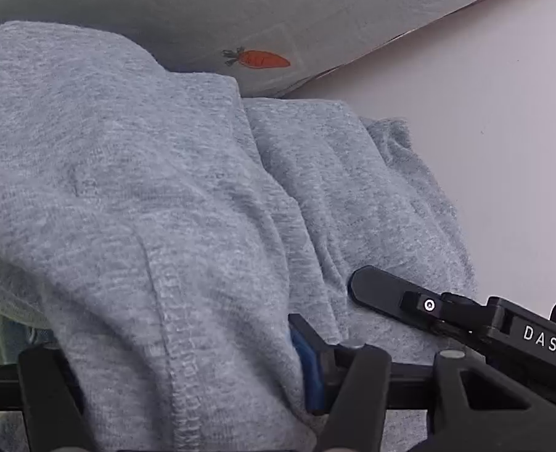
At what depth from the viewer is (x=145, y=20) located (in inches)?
13.90

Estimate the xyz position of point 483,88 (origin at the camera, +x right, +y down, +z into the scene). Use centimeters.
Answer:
(21.9, -14.0, 43.3)

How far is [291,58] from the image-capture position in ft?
1.499

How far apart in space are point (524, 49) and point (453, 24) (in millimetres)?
85

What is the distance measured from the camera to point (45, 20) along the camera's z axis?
314mm

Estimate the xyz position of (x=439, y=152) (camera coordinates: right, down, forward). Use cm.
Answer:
(17.1, -7.6, 45.8)

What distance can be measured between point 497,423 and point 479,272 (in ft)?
1.298

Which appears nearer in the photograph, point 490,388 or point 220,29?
point 490,388

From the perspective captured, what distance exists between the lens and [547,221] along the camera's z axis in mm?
393

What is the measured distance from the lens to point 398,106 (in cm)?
48.5

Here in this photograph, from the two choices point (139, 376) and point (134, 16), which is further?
point (134, 16)

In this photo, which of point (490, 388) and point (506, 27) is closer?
point (490, 388)

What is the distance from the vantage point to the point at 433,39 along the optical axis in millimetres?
463

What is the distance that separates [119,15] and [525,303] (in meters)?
0.452

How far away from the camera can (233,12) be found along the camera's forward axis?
0.369 meters

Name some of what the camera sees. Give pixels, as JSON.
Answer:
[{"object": "grey knit garment", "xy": [108, 188]}]

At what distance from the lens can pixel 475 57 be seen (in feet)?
1.433

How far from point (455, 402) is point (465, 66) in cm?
44.9
